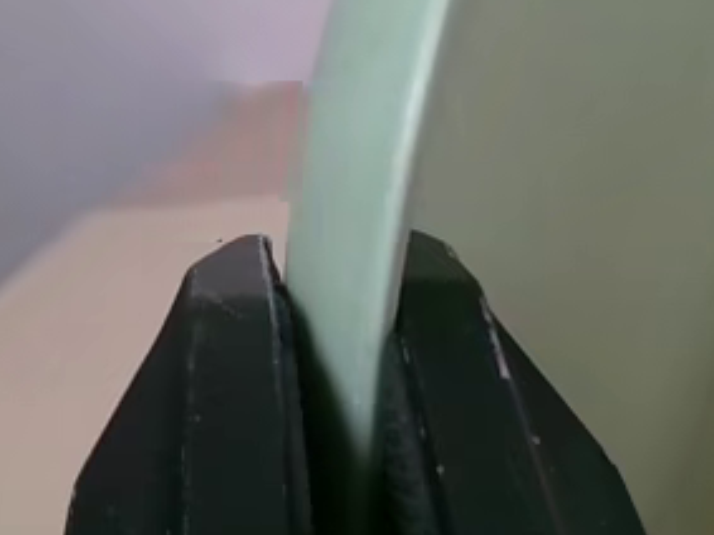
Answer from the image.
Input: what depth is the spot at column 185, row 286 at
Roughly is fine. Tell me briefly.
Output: It's roughly 8 centimeters from the lens.
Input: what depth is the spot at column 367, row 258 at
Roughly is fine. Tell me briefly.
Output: It's roughly 7 centimeters from the lens.
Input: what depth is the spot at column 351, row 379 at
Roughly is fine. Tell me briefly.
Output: It's roughly 7 centimeters from the lens.
